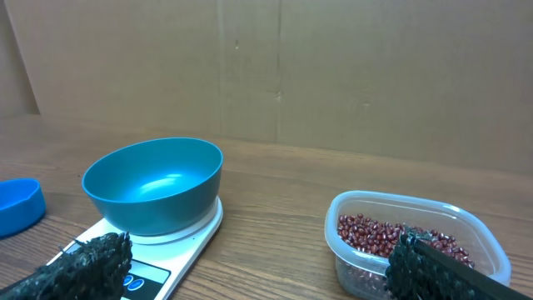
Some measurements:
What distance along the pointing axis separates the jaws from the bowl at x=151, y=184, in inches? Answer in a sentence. The forward offset of the bowl at x=151, y=184 from the gripper's fingertips along the approach axis is 10.7 inches.
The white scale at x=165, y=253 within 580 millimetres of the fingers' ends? yes
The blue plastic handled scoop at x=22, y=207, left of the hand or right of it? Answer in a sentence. Relative to my fingers, the blue plastic handled scoop at x=22, y=207 is on my left.
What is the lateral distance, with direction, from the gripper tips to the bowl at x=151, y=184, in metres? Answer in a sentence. The lateral move that lines the hand up with the bowl at x=151, y=184 is 0.172 metres to the left.
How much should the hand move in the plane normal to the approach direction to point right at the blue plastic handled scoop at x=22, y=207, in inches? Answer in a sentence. Aligning the claw with the blue plastic handled scoop at x=22, y=207 in the gripper frame takes 13.1 inches to the left and 6.1 inches down.
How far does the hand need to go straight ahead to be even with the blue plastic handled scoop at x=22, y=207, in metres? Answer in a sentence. For the fingertips to be even with the blue plastic handled scoop at x=22, y=207, the arm must advance 0.227 metres.
